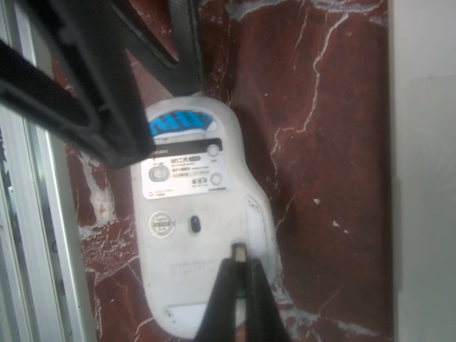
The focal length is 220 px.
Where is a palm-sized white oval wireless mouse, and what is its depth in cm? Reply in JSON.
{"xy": [202, 205], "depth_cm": 9.8}
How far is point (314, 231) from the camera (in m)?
0.122
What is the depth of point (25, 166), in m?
0.154
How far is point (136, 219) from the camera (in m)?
0.101
